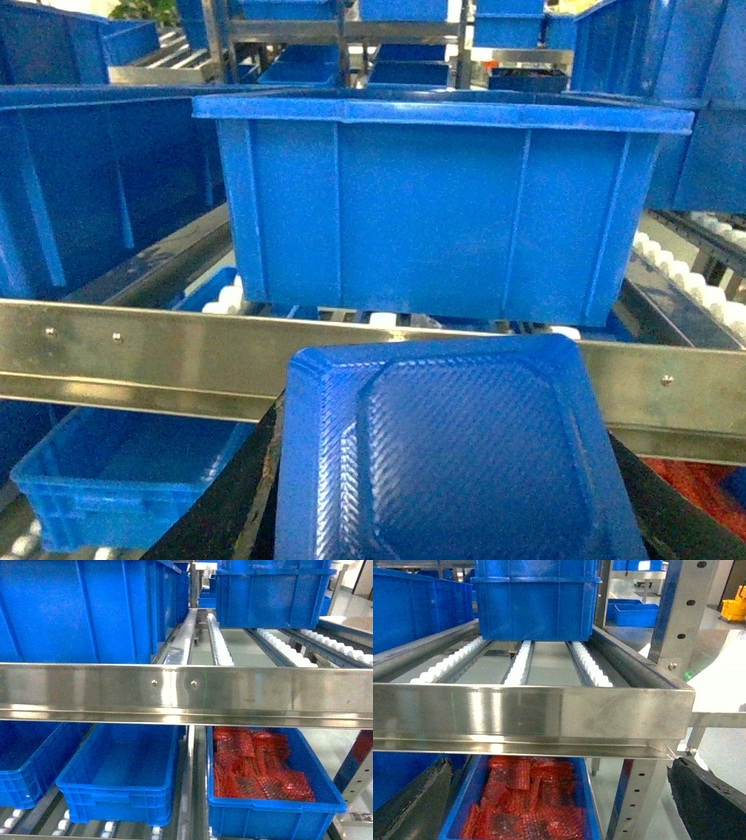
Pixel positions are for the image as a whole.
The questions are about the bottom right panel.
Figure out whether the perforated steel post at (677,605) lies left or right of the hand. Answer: right
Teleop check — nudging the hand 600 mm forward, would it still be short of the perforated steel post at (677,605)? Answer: no
